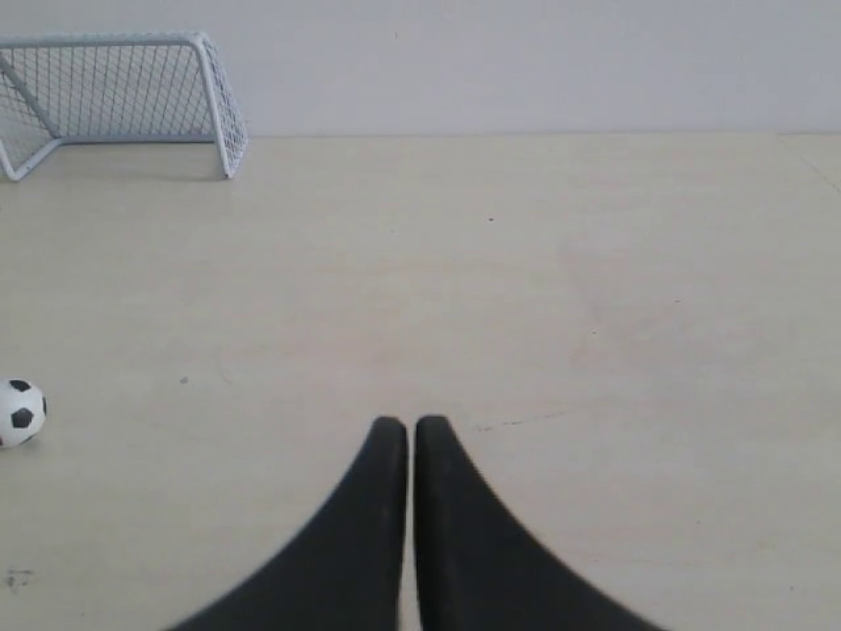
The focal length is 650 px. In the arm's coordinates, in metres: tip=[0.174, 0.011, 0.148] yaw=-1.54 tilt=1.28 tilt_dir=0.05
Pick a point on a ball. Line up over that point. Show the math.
Ball: at (20, 414)
Spot straight below the gripper: below the picture
Gap right in the picture ≈ -0.201 m
Gap up in the picture ≈ 0.145 m
Picture right, in the arm's axes = (cos(yaw), sin(yaw)) = (cos(-1.54), sin(-1.54)) = (0.031, -1.000)
Picture up, in the arm's axes = (-sin(yaw), cos(yaw)) = (1.000, 0.031)
Move = gap right × picture right + gap up × picture up = -0.201 × (0.031, -1.000) + 0.145 × (1.000, 0.031) = (0.139, 0.205) m
Goal = tip + move = (0.174, 0.011) + (0.139, 0.205) = (0.313, 0.216) m
Distance to move = √(0.139² + 0.205²) = 0.248 m
Already lined up (within 0.02 m)? 0.248 ≥ 0.02, so no
